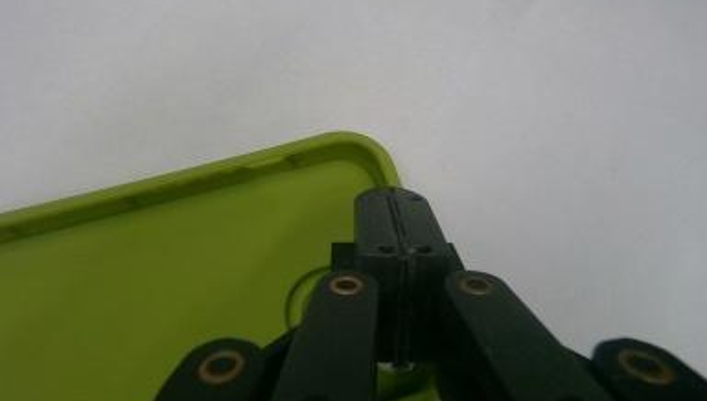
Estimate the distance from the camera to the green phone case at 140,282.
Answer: 0.099 m
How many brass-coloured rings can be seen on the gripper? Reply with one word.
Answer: Four
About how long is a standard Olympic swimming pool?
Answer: 50 metres
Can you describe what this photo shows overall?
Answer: A shallow green object with a raised rim and a rounded corner lies on a plain, pale surface. A black gripper reaches in from the bottom of the view, with its closed tip over the green object's edge.
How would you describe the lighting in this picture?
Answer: Dim and fairly even
